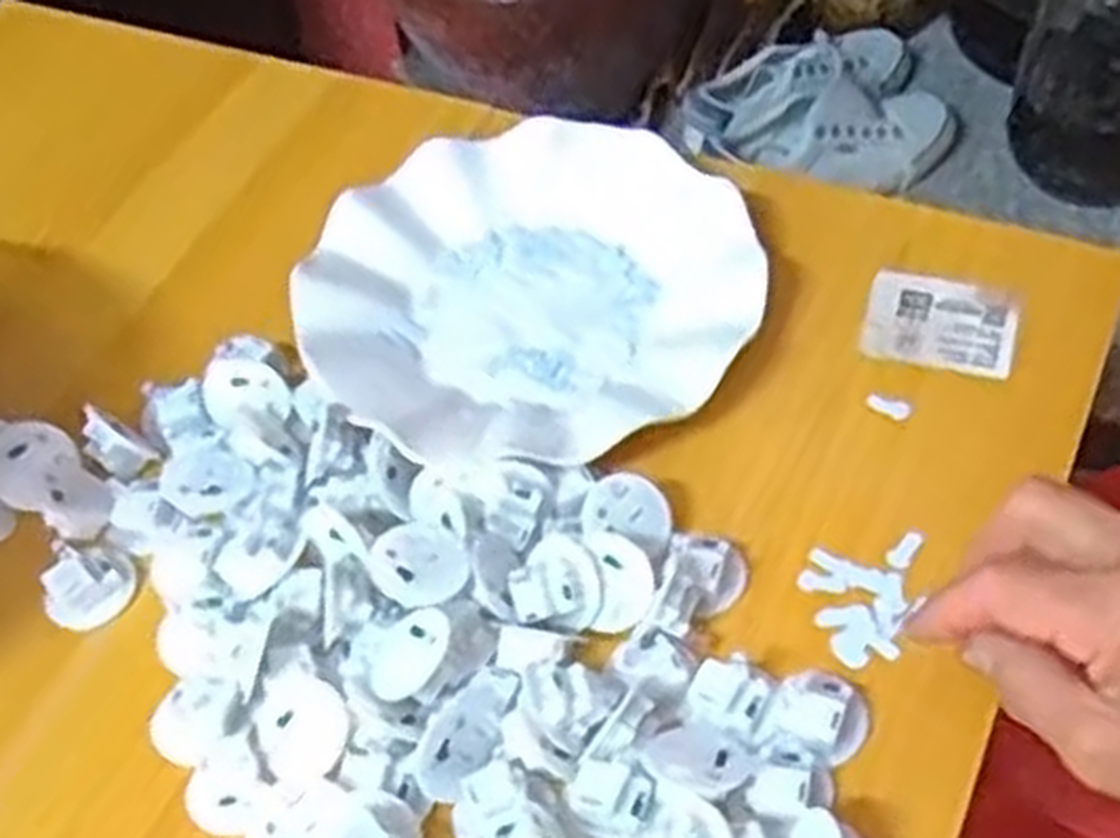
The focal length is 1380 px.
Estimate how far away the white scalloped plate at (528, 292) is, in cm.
56.2
